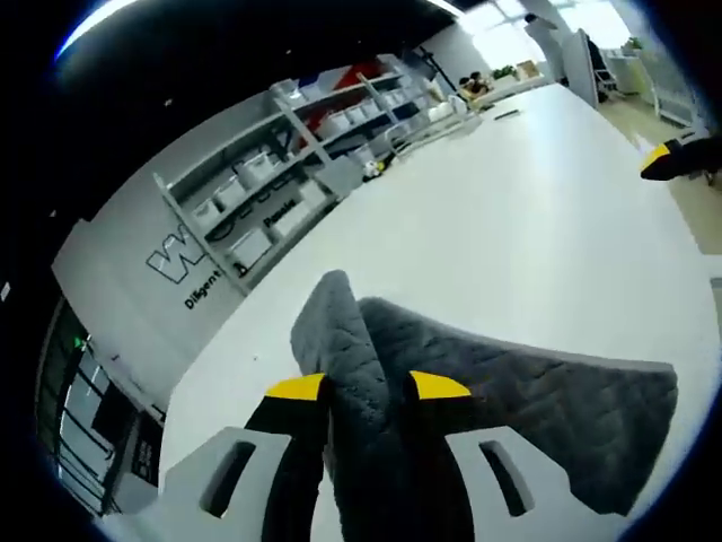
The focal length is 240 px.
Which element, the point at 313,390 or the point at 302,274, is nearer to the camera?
the point at 313,390

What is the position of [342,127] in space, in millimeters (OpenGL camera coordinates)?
(-289, 1759, -2553)

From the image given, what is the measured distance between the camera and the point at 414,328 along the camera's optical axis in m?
0.21

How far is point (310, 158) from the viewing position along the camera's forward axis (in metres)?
2.84

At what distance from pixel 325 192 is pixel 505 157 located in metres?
2.38

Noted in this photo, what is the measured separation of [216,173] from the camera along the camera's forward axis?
2200 millimetres

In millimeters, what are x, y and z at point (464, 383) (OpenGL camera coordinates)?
(67, -76, -139)

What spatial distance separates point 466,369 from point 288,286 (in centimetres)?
55.7

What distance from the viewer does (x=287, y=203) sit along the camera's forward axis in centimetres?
277.6

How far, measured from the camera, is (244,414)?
10.99 inches

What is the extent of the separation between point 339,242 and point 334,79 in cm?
414.5

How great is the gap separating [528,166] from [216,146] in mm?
3134

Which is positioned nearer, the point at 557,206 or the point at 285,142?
the point at 557,206

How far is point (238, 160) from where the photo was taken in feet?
7.76

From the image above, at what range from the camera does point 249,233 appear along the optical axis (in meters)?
2.13

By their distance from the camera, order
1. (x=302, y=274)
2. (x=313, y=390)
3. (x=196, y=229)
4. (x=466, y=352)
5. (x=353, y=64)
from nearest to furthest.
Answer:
(x=313, y=390) → (x=466, y=352) → (x=302, y=274) → (x=196, y=229) → (x=353, y=64)

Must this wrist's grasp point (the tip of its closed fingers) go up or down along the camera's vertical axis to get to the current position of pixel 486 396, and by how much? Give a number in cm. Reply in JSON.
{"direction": "down", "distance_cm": 2.8}

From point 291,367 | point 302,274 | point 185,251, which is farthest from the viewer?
point 185,251

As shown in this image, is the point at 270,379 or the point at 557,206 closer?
the point at 557,206

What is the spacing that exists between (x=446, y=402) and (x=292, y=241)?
8.340 ft

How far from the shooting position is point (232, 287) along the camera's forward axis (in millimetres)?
2363

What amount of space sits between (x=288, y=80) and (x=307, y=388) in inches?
125.70

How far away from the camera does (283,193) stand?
2.75 m

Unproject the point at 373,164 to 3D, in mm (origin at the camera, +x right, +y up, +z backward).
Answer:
(43, 559, -1174)

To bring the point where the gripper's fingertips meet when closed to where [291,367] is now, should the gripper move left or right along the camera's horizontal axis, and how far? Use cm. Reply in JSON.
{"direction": "left", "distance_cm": 10.3}

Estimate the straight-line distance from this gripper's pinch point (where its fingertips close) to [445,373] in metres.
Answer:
0.07

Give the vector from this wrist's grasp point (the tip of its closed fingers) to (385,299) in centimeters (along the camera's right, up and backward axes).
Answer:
(2.7, 1.3, -17.6)
